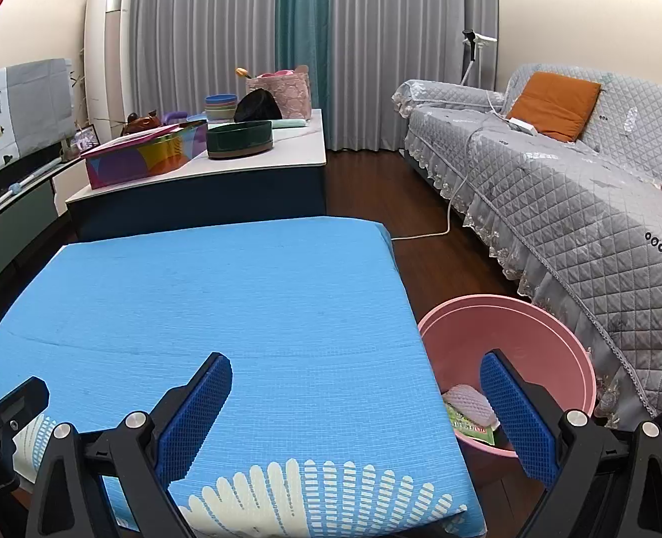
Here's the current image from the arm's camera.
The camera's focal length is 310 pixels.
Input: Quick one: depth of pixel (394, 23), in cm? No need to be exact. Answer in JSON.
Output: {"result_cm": 169}
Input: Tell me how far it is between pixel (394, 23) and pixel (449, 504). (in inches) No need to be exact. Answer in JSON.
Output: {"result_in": 99}
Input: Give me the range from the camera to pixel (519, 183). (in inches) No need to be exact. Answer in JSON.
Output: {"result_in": 27}
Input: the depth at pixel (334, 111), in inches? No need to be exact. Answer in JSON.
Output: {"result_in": 82}
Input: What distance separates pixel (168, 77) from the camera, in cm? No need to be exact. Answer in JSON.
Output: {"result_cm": 180}
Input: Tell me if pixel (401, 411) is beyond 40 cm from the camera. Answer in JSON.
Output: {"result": false}
